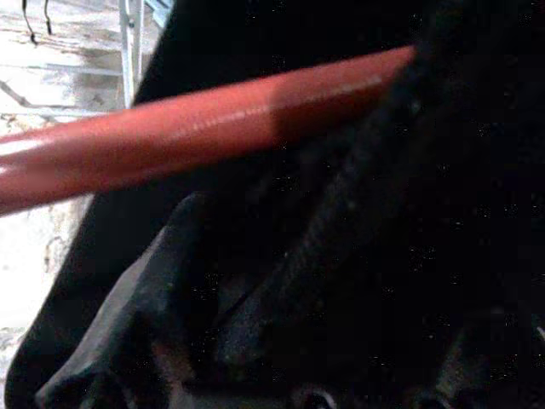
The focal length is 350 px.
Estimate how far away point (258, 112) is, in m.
0.06
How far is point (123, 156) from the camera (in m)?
0.06
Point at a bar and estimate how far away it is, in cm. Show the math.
Location: (213, 128)
Opposite edges: (197, 92), (214, 162)
Span in pixels = sqrt((214 - 197)^2 + (162 - 92)^2) = 72 px
Actual span ≈ 1.4 cm
Depth = focal length * actual span / span in pixels = 350 * 1.4 / 72 = 6.8 cm
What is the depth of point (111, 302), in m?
0.06
